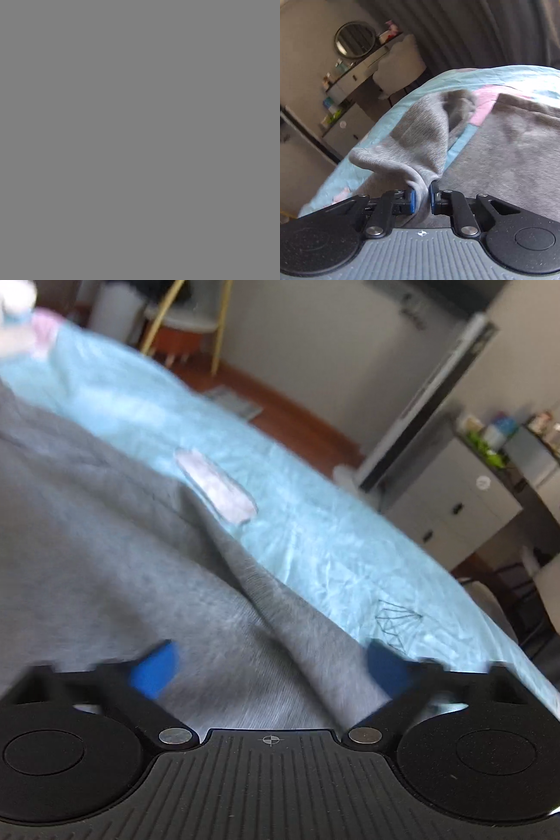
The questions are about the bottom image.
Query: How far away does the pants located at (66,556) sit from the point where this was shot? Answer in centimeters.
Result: roughly 15 centimeters
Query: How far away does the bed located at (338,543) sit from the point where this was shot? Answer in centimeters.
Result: roughly 28 centimeters
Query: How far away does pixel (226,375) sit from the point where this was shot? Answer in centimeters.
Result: roughly 151 centimeters
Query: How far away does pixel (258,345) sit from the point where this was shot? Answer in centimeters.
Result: roughly 136 centimeters
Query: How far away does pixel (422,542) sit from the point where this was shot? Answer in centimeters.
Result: roughly 124 centimeters
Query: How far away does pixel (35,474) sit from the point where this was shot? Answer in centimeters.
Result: roughly 16 centimeters
